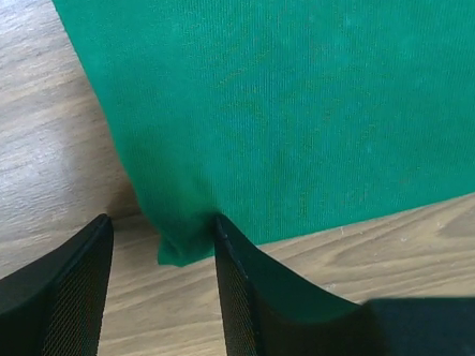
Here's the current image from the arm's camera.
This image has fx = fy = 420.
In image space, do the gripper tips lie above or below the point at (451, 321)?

above

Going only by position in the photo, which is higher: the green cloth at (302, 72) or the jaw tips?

the green cloth at (302, 72)

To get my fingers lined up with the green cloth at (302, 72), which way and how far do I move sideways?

4.5 cm to the right

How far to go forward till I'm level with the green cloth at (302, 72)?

2.5 cm

